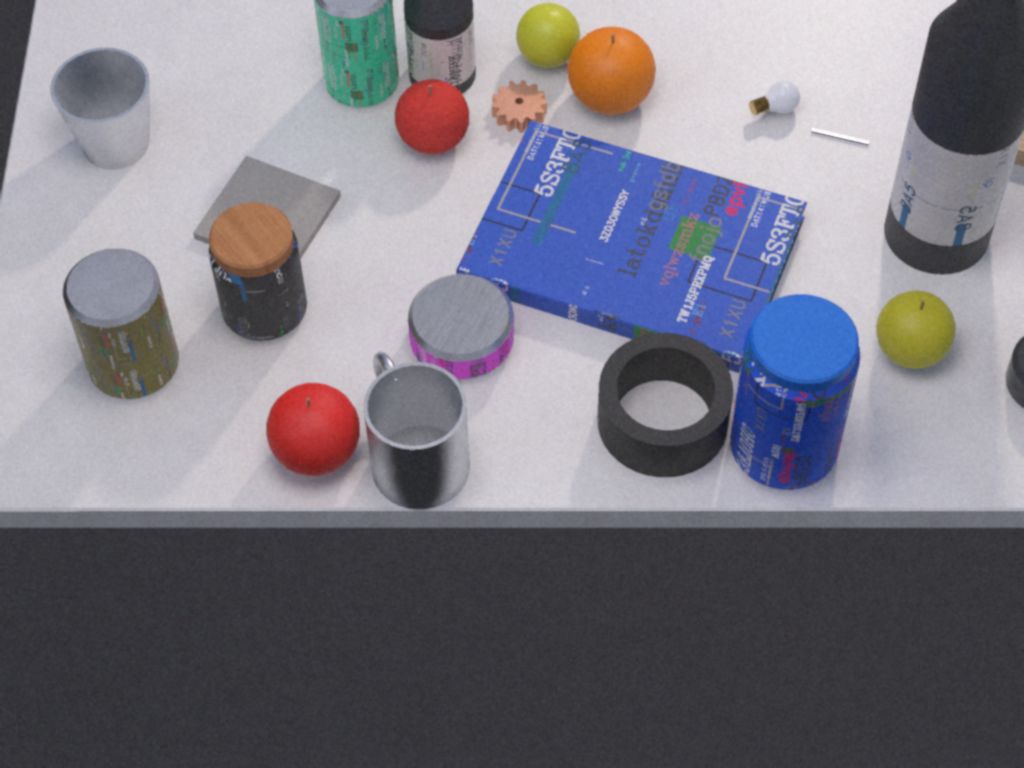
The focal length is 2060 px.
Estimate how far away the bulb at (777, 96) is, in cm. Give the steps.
Actual size ~ 3.9 cm
Endpoints: (754, 99), (799, 95)
Size in the image = sqrt((799 - 754)**2 + (99 - 95)**2) = 45 px
Depth = focal length * actual size / size in the image = 2060 * 3.9 / 45 = 178.5 cm
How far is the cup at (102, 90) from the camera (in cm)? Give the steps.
Actual size ~ 10.1 cm
Endpoints: (80, 52), (141, 157)
Size in the image = sqrt((141 - 80)**2 + (157 - 52)**2) = 121 px
Depth = focal length * actual size / size in the image = 2060 * 10.1 / 121 = 172.0 cm
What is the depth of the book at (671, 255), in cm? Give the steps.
Actual size ~ 24.9 cm
Endpoints: (491, 199), (776, 288)
Size in the image = sqrt((776 - 491)**2 + (288 - 199)**2) = 299 px
Depth = focal length * actual size / size in the image = 2060 * 24.9 / 299 = 171.6 cm
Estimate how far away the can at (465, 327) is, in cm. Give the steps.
Actual size ~ 8.3 cm
Endpoints: (408, 327), (513, 327)
Size in the image = 513 - 408 = 105 px
Depth = focal length * actual size / size in the image = 2060 * 8.3 / 105 = 162.8 cm
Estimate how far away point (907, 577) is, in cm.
236.1
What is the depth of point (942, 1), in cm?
186.6
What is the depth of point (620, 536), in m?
2.395
